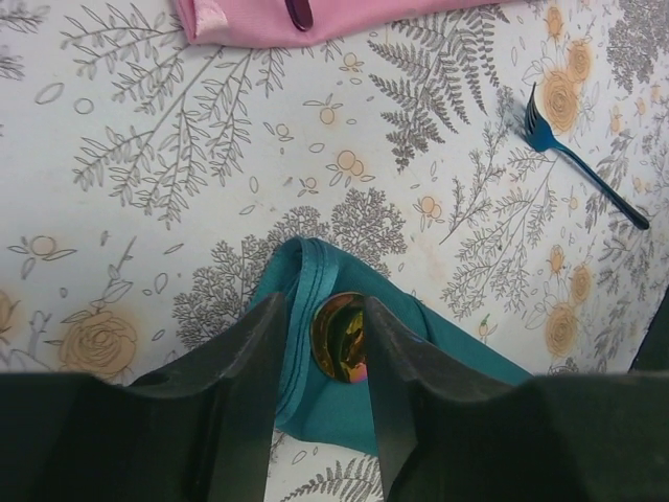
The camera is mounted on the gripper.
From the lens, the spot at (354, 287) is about 192 mm away.
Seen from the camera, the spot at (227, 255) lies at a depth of 185 mm.
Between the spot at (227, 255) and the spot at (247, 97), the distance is 73 mm.
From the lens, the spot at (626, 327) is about 359 mm away.
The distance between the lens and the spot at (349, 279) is 190 mm.
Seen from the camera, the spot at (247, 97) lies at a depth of 187 mm.
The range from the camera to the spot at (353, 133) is 215 mm.
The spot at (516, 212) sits 281 mm from the camera.
